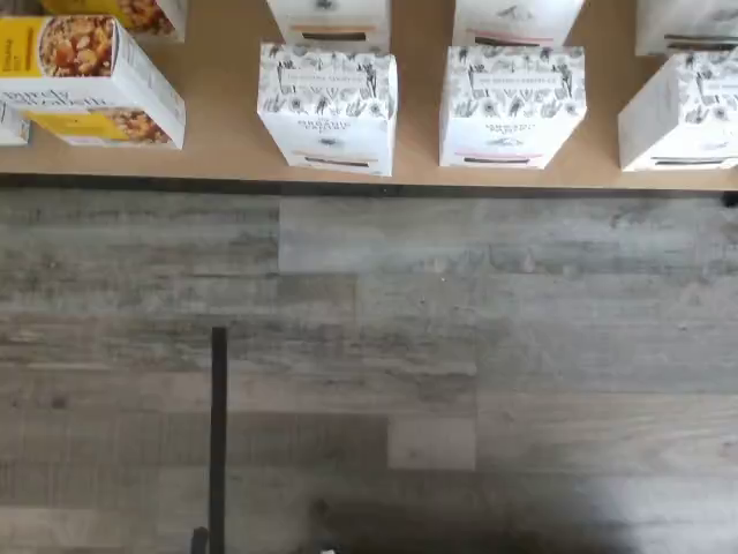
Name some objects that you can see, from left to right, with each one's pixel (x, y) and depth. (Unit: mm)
1. white patterned box: [14, 128]; 782 mm
2. yellow white cereal box: [83, 79]; 615 mm
3. white patterned box: [326, 110]; 622 mm
4. white patterned box: [503, 107]; 619 mm
5. white patterned box: [685, 117]; 612 mm

